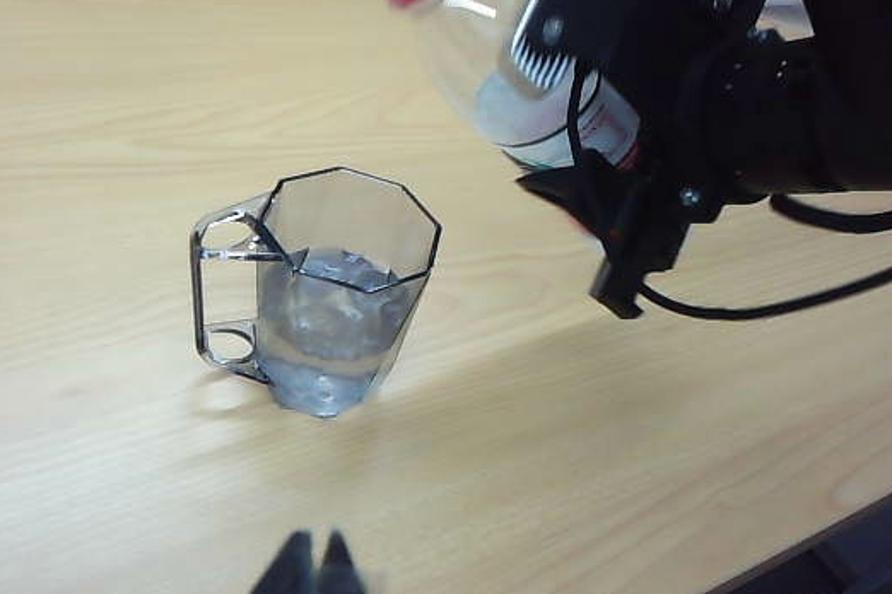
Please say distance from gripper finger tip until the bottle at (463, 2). Around 260 millimetres.
